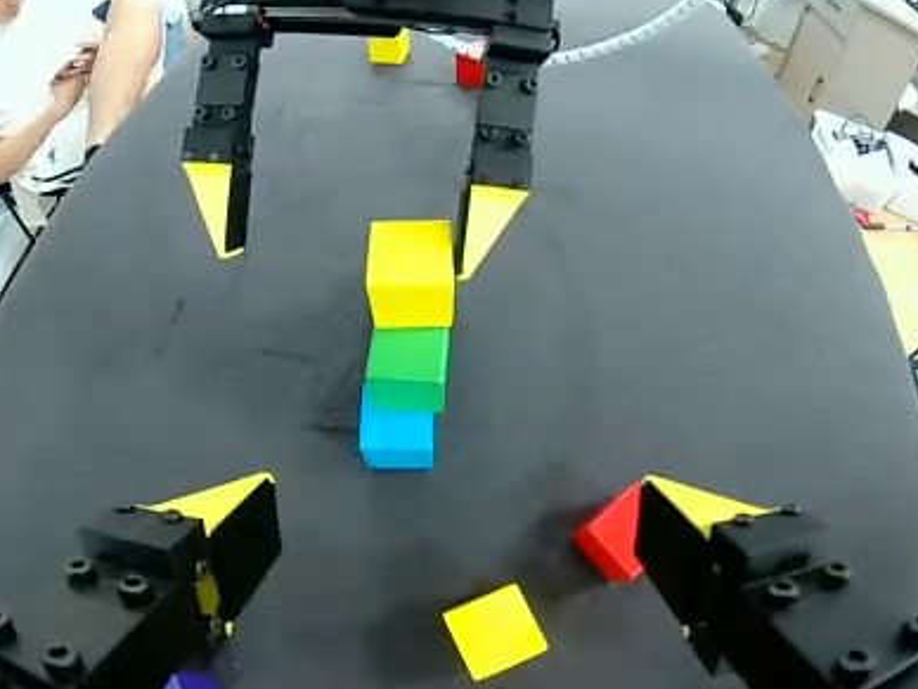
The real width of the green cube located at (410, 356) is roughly 3 centimeters.
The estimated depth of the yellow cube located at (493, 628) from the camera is 16 centimeters.
